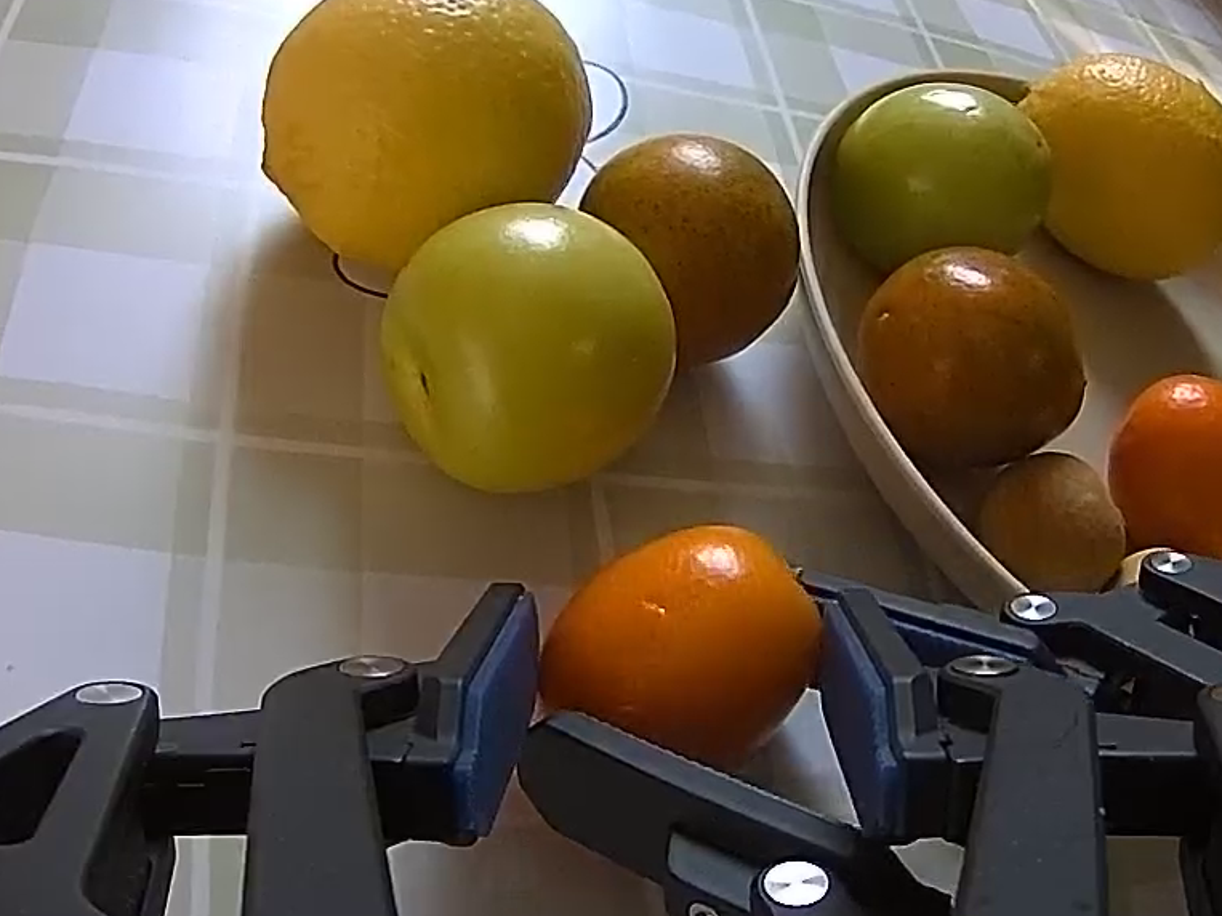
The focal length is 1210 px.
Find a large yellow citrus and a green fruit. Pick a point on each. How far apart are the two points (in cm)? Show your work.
Large yellow citrus: pixel (425, 112), depth: about 18.9 cm
Green fruit: pixel (529, 346), depth: about 16.9 cm
Gap across the image: about 4.2 cm
Depth gap = 18.9 - 16.9 = 2.0 cm
Straight-line distance = sqrt(gap across the image^2 + depth gap^2) = sqrt(4.2^2 + 2.0^2) = 4.7 cm
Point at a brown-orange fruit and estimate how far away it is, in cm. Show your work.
Pixel: (697, 226)
Edge pixels: (646, 139), (766, 330)
Size in the image = sqrt((766 - 646)^2 + (330 - 139)^2) = 226 px
Actual size: about 4.0 cm
Distance = focal length * actual size / size in the image = 1210 * 4.0 / 226 = 21.4 cm
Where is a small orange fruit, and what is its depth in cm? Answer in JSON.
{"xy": [679, 639], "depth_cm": 13.8}
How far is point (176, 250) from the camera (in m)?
0.206
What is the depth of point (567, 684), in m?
0.142
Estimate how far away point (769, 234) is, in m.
0.212
